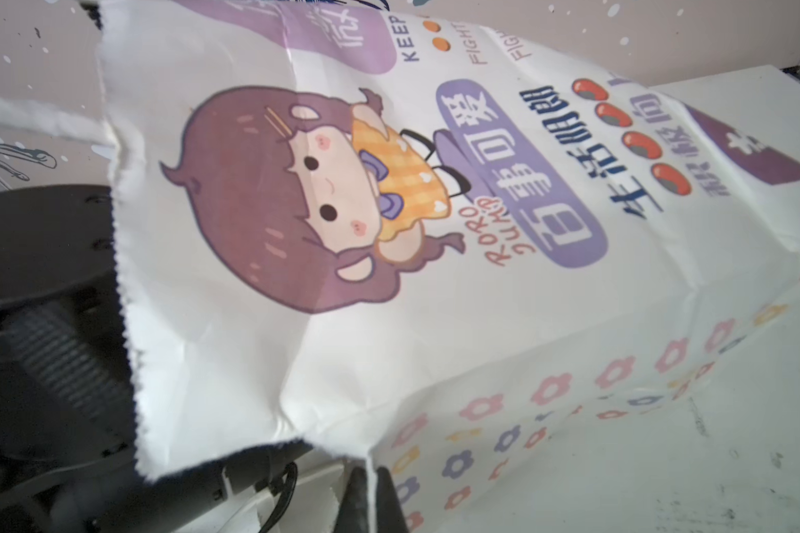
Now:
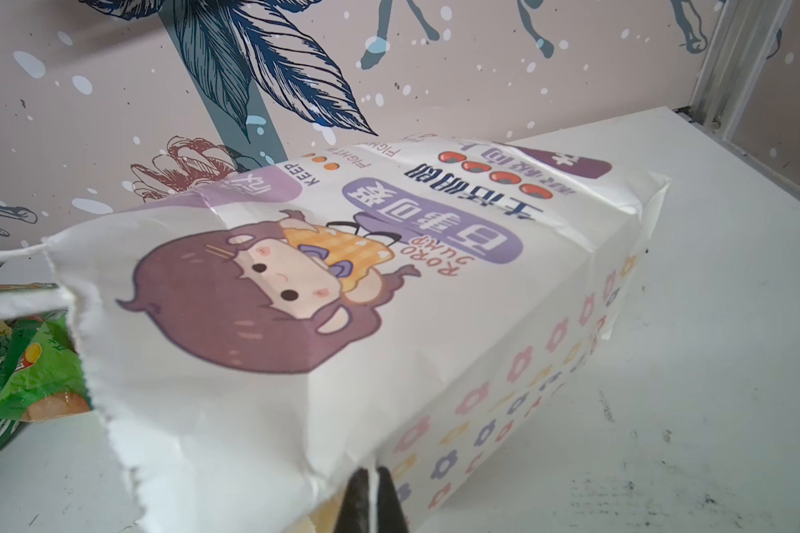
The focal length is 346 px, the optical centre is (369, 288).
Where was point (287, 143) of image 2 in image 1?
hidden
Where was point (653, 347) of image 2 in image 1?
[757, 353]
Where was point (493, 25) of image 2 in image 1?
out of view
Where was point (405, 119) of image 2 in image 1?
hidden
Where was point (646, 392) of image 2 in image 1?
[749, 405]
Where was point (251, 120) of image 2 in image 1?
hidden
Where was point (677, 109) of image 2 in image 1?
[785, 70]
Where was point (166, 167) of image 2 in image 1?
hidden
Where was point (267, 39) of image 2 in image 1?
out of view
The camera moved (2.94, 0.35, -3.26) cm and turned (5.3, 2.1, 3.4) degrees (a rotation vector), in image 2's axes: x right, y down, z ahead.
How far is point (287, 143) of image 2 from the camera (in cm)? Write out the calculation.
In image 1: hidden, so can't triangulate
Estimated depth ≈ 51.8 cm
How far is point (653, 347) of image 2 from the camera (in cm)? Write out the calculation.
In image 1: (757, 353)
Lens distortion: small
Corrected for the turn = (757, 353) rotated by (-5.3, -2.1, -3.4) degrees = (740, 361)
Disparity in x = 740 − 653 = 87 px
Pixels from centre = 740 − 369 = 371 px
Depth = (focal length × move right − pixels from centre × move ahead) ÷ disparity = (346 × 2.94 − 371 × (-3.26)) ÷ 87 = (1017.24 − (-1209.46)) ÷ 87 = 2226.7 ÷ 87 = 25.6 cm
